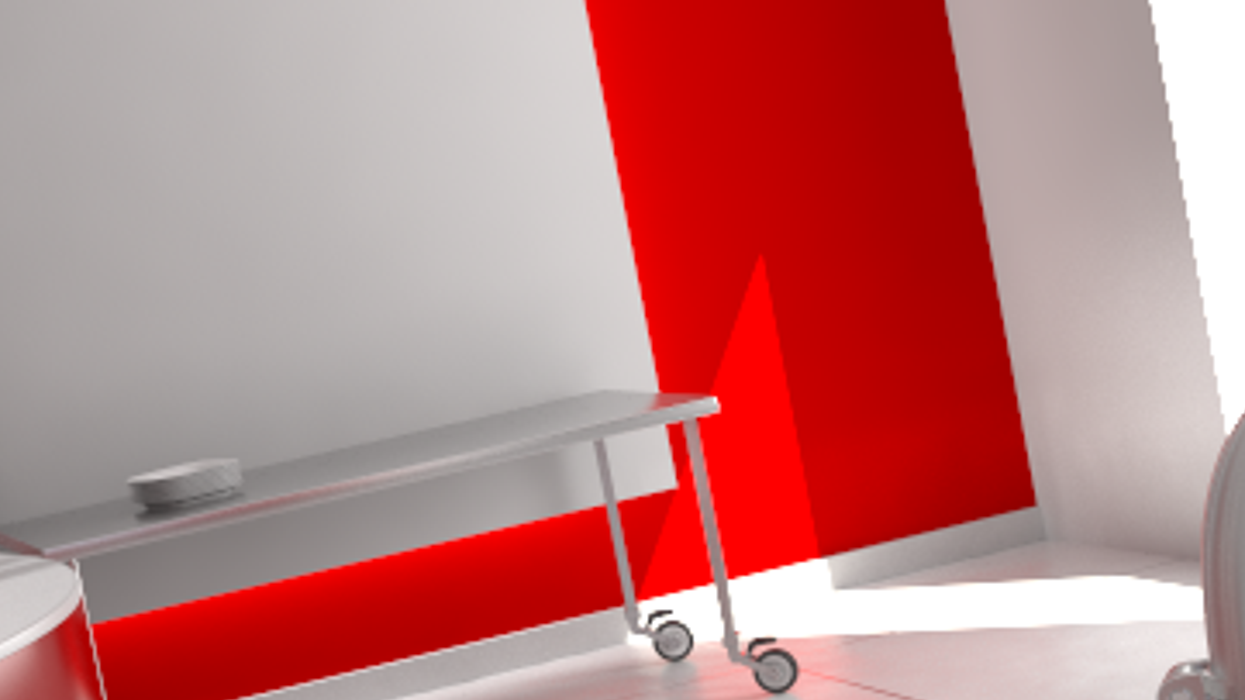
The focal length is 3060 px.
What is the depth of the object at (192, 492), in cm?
683.1
